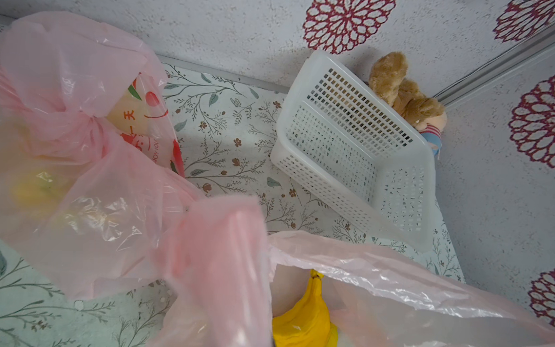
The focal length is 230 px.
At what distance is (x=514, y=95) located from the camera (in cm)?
64.4

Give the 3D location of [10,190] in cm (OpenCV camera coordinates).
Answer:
(-24.2, 1.4, 17.8)

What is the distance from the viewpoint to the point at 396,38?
529 mm

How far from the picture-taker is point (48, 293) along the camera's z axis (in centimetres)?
23.0

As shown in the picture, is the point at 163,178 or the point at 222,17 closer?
the point at 163,178

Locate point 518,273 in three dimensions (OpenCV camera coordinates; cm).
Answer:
(57.3, 22.6, 61.1)

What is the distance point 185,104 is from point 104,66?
203mm

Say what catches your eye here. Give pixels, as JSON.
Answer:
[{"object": "yellow banana", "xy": [306, 324]}]

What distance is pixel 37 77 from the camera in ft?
0.534

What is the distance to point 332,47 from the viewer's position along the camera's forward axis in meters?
0.514

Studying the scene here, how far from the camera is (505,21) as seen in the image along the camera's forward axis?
555mm

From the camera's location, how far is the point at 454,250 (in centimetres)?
66.6

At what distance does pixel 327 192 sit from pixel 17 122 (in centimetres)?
40.6

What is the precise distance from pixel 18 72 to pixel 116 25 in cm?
28.0

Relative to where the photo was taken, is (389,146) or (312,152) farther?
(389,146)

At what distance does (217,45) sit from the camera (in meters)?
0.448

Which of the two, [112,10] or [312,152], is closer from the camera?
[112,10]

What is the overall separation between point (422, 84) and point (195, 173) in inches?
26.48
